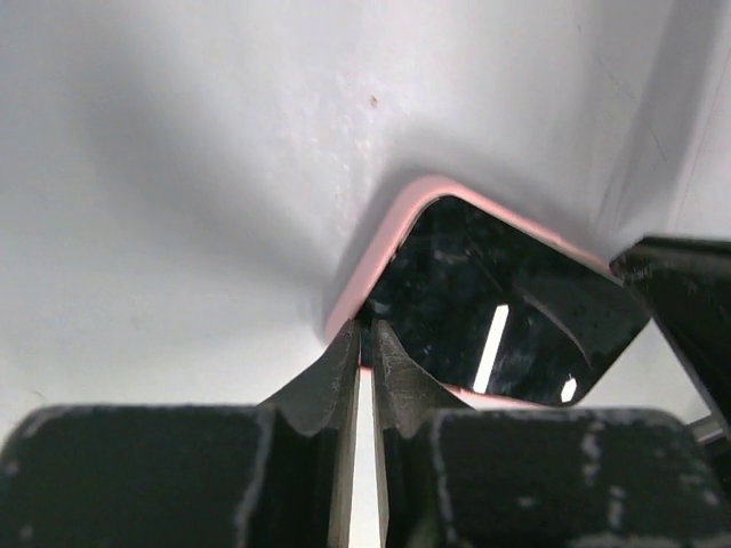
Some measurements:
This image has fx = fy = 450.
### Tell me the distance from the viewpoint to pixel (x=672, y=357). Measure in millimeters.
Approximately 272 millimetres.

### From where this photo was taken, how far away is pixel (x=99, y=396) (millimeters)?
Approximately 138 millimetres.

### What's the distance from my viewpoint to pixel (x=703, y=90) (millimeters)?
Approximately 180 millimetres.

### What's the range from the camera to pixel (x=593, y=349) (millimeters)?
Approximately 195 millimetres.

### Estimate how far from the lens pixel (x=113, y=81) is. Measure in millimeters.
Approximately 105 millimetres.

